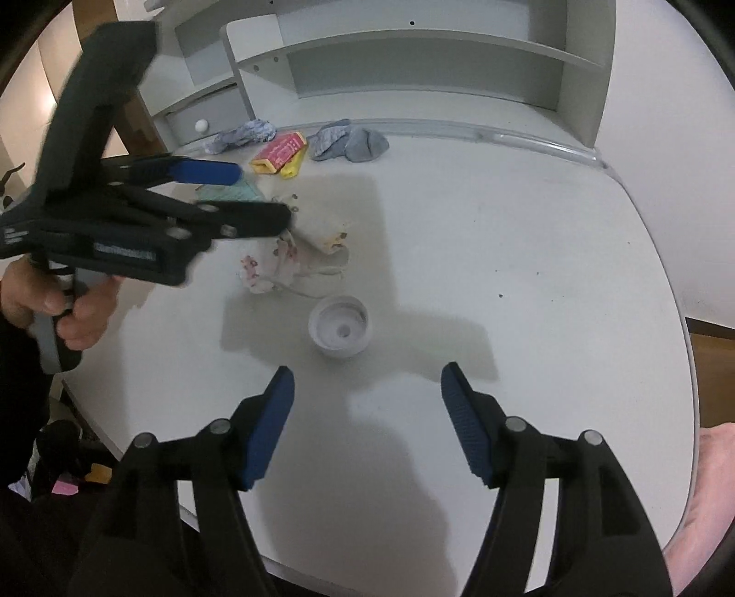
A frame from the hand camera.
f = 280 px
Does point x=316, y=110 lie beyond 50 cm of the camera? Nope
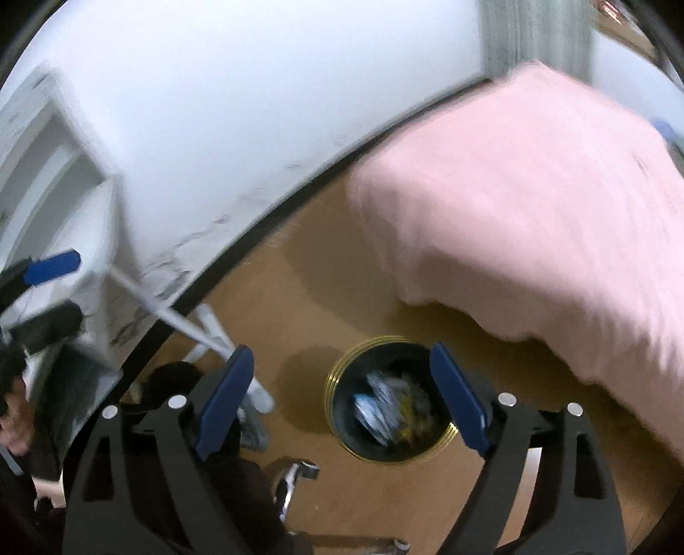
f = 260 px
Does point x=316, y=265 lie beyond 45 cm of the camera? Yep
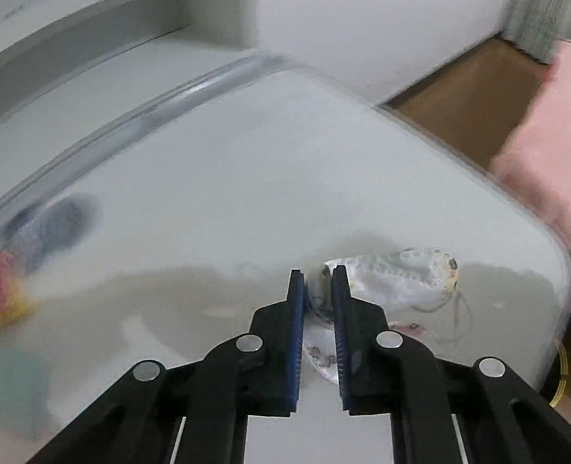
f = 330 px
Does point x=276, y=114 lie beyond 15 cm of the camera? Yep
